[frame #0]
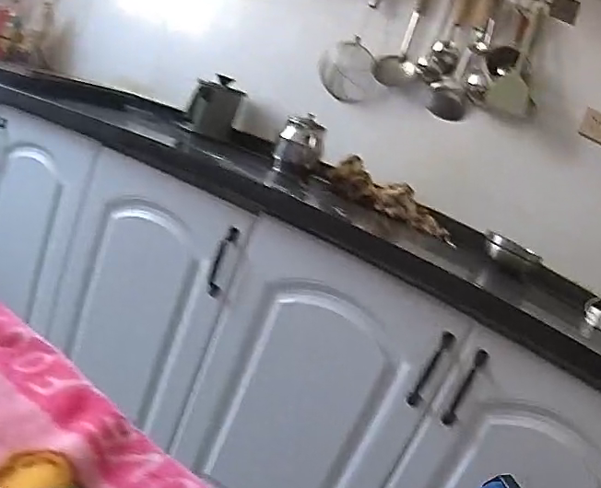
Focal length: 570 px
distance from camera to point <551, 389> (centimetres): 75.2
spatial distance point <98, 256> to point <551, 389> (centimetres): 87.9
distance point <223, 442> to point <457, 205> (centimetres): 78.6
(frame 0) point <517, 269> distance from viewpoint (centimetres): 116.3
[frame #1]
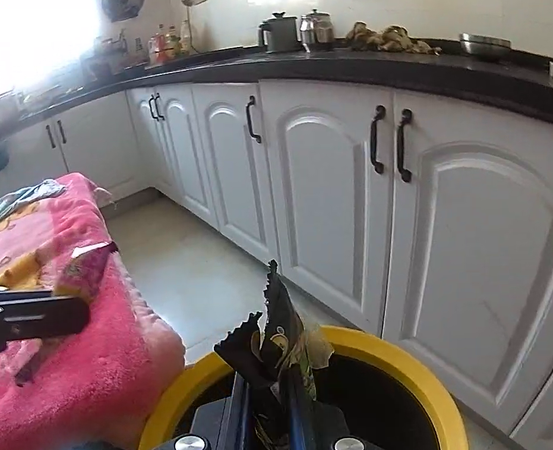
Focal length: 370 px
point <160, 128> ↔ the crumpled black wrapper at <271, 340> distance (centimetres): 160.8
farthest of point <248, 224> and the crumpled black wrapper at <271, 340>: point <248, 224>
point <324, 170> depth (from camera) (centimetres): 78.3
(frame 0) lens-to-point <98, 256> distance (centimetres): 111.1
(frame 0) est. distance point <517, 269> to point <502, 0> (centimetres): 68.5
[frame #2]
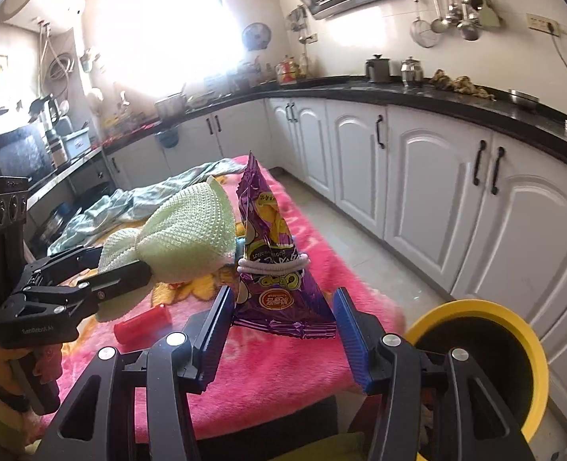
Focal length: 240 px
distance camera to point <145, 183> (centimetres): 158.4
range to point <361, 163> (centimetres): 97.7
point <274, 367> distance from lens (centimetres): 22.8
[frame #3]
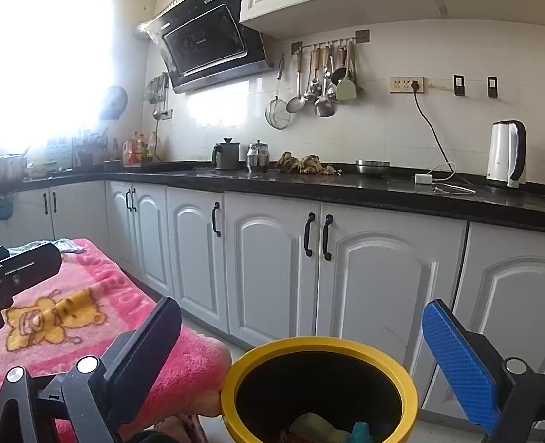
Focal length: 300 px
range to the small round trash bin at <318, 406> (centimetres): 47.7
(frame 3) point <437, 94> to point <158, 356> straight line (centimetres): 129.0
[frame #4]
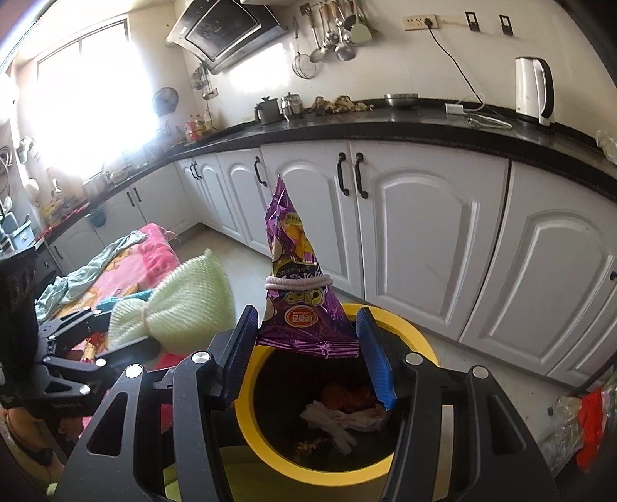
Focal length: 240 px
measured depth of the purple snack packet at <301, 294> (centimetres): 10.5
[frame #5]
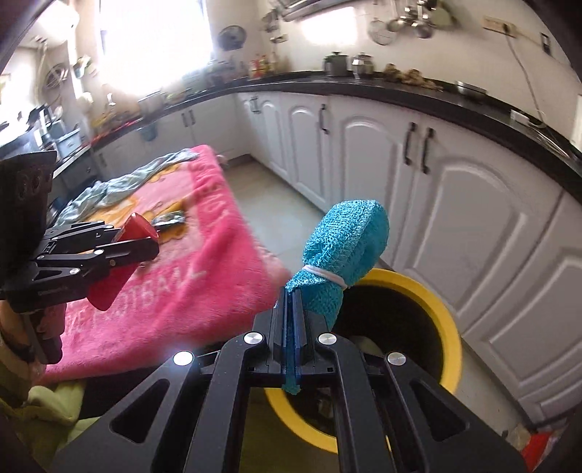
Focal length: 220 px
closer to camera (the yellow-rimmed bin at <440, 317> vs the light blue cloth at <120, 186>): yellow-rimmed bin
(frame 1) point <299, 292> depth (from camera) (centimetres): 113.6
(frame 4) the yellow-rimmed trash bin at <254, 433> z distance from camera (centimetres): 22.2
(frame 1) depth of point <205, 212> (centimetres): 147.1
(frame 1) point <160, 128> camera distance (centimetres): 155.2
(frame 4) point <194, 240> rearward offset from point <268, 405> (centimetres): 152.8
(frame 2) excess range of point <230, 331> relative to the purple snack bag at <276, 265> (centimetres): 17.9
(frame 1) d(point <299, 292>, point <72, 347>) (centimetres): 88.8
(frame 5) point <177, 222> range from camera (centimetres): 40.3
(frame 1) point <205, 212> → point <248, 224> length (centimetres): 33.8
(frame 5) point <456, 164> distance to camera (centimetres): 39.7
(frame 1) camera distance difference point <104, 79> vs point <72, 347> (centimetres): 165.2
